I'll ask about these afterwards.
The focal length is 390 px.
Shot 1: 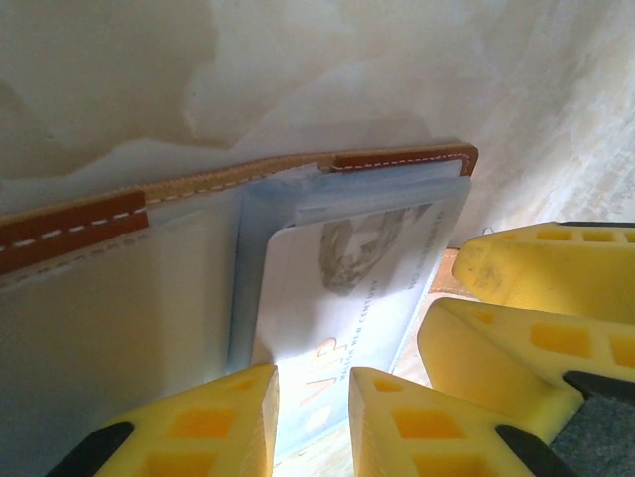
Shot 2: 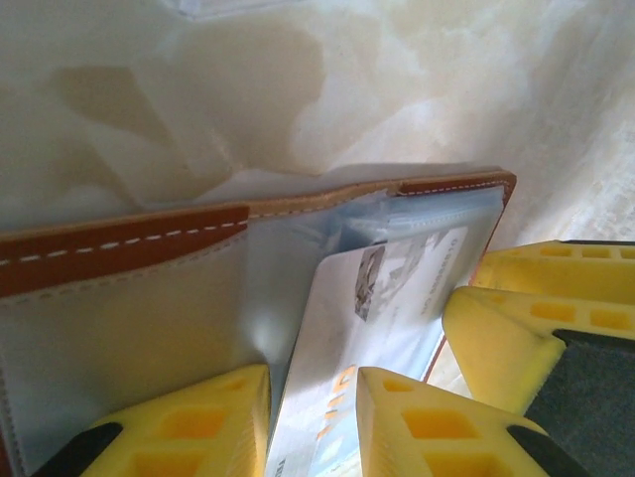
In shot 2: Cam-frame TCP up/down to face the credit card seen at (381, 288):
Up.
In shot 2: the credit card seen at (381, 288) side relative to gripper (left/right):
Right.
